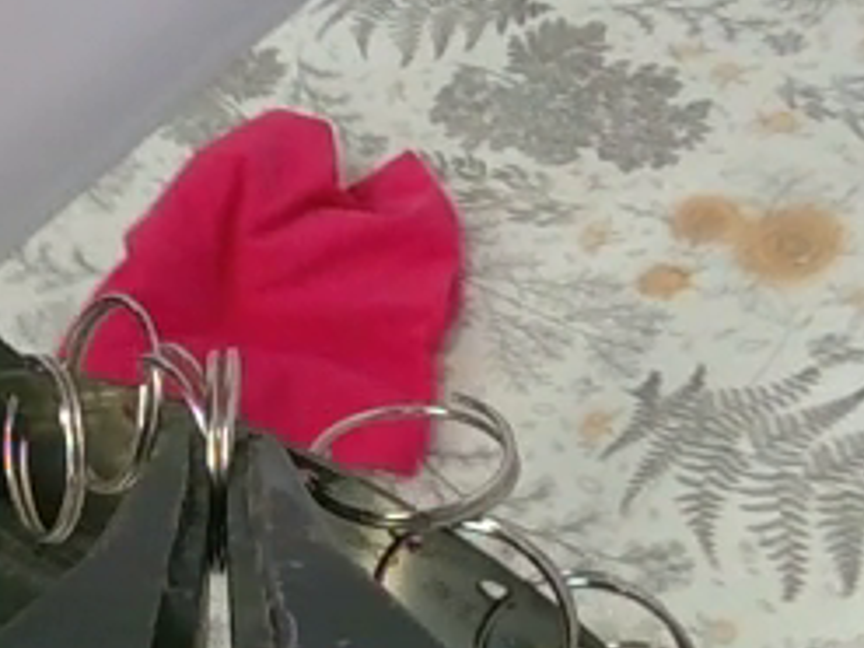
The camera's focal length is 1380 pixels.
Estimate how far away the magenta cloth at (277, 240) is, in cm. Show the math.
Real size: about 16.0 cm
Edges: (190, 165), (439, 380)
Size in pixels = sqrt((439 - 190)^2 + (380 - 165)^2) = 329 px
Depth = focal length * real size / size in pixels = 1380 * 16.0 / 329 = 67.1 cm
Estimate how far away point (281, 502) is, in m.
0.118
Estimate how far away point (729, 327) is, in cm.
58.3
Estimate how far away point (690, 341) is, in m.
0.587
